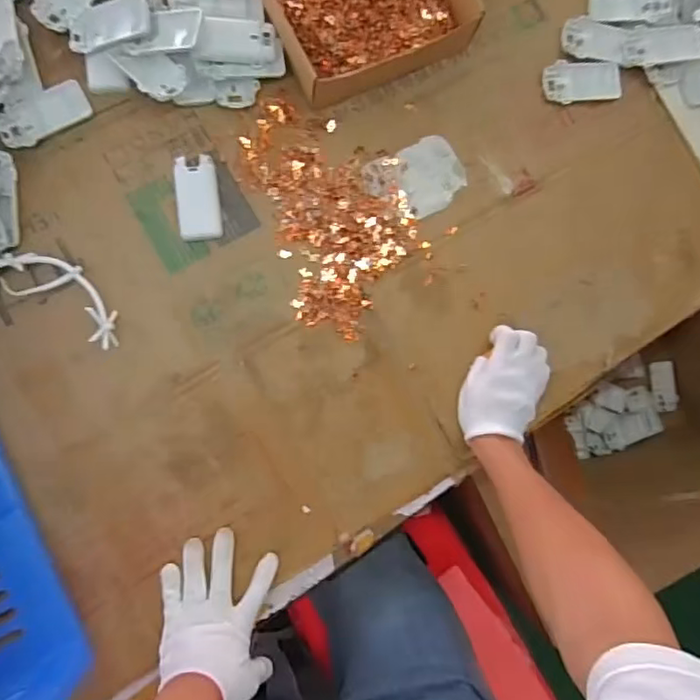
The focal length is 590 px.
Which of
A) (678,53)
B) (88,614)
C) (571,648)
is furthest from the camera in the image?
(678,53)

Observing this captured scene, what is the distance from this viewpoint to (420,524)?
1131mm

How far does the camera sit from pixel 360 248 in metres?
0.642

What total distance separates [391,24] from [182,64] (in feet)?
0.760

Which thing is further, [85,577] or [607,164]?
[607,164]

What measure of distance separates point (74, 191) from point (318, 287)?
0.276m

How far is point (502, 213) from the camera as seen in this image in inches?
26.46

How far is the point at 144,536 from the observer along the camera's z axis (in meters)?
0.612

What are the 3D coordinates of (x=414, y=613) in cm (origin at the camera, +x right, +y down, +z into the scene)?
(6.9, 28.0, 64.3)

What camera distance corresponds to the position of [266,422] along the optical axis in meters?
0.628

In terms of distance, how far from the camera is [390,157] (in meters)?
0.654

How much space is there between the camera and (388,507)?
2.110 ft

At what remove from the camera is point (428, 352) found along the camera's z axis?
65.0 cm

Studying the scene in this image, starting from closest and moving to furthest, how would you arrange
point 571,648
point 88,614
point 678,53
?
point 571,648, point 88,614, point 678,53

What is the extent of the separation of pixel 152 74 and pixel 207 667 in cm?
58.4

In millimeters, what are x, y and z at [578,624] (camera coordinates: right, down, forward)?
(155, 185, 407)

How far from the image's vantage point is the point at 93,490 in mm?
606

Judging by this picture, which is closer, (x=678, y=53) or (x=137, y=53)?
(x=137, y=53)

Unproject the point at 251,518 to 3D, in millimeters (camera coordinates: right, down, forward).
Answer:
(-103, 175, 627)

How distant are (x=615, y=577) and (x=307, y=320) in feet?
1.219

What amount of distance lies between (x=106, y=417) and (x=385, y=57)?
0.488 m

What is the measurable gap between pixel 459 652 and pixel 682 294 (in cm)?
47.7

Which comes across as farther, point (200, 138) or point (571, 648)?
point (200, 138)
